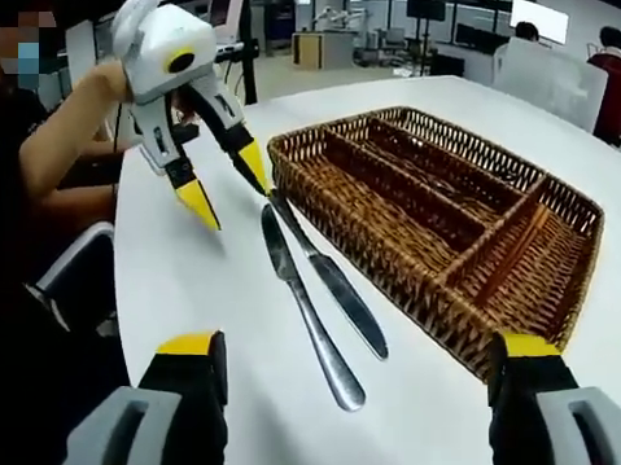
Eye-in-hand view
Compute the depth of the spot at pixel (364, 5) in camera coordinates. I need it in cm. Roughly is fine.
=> The depth is 414 cm.
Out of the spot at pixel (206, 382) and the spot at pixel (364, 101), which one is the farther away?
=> The spot at pixel (364, 101) is further away.
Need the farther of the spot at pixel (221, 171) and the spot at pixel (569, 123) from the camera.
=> The spot at pixel (569, 123), I'd say.
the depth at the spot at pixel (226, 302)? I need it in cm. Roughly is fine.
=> It's about 22 cm away.
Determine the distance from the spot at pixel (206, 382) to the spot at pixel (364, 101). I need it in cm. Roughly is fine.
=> roughly 64 cm
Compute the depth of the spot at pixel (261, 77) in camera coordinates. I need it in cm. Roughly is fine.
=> 401 cm.
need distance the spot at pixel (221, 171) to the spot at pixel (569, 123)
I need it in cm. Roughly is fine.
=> The distance is about 108 cm.
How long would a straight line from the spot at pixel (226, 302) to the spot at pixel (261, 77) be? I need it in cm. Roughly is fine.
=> 468 cm or so.
